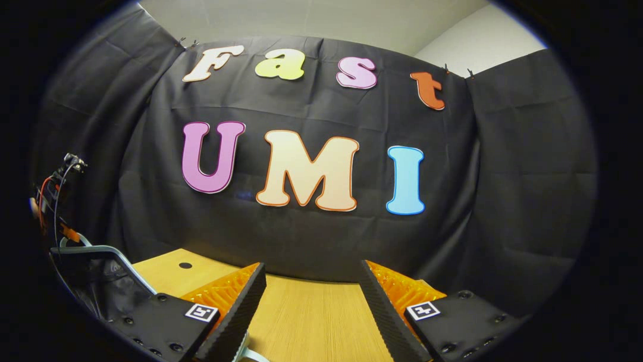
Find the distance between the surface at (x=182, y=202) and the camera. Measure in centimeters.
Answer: 62.4 centimeters.
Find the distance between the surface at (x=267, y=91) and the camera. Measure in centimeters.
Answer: 72.0 centimeters.
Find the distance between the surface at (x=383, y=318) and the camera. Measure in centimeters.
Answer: 8.1 centimeters.
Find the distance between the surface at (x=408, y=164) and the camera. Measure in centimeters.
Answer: 76.0 centimeters.
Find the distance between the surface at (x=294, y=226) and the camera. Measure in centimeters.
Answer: 68.8 centimeters.
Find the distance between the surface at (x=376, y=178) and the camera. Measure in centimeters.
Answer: 74.6 centimeters.
